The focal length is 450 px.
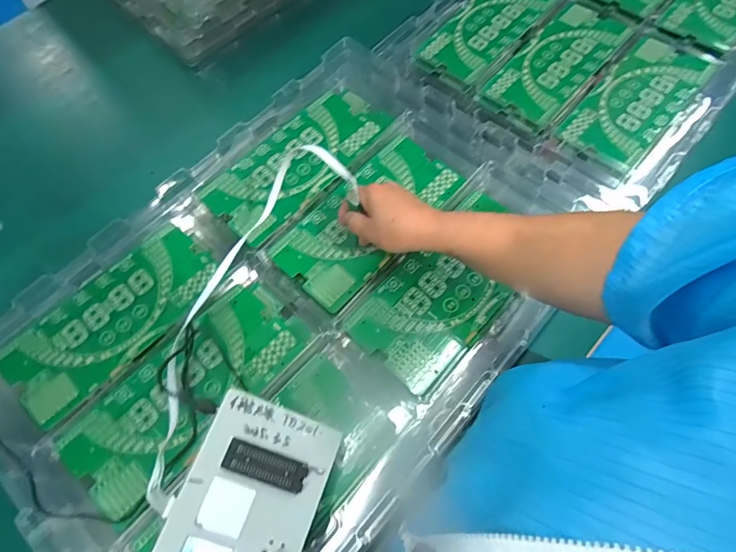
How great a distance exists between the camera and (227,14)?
29.60 inches

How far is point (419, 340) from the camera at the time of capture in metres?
0.475

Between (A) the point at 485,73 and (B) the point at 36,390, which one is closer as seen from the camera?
(B) the point at 36,390

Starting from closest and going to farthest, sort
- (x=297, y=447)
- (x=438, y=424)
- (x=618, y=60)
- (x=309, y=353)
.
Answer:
(x=297, y=447) < (x=438, y=424) < (x=309, y=353) < (x=618, y=60)

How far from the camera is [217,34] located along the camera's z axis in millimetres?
768

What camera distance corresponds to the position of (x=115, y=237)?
0.544 metres

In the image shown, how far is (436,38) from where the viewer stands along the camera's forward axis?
699 millimetres

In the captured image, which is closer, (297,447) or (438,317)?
(297,447)

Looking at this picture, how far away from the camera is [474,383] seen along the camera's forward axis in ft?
1.508

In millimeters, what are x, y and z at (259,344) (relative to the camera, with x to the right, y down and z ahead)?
(-119, 75, 491)

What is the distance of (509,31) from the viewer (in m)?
0.690

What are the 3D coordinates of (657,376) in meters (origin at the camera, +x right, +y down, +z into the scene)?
(0.130, 0.045, 0.199)

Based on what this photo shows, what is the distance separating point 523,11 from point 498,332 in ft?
1.761

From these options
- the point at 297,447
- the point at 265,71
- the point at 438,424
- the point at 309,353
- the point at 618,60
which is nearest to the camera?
the point at 297,447

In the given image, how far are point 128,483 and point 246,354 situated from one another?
0.526 feet

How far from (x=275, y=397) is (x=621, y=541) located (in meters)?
0.355

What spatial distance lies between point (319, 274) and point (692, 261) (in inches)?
14.02

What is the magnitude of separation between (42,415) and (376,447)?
0.340m

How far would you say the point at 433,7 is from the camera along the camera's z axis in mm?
732

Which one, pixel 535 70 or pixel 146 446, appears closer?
pixel 146 446

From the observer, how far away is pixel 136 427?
0.449m

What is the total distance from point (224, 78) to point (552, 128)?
0.572 m

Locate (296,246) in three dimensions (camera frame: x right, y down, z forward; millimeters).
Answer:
(-85, -36, 531)
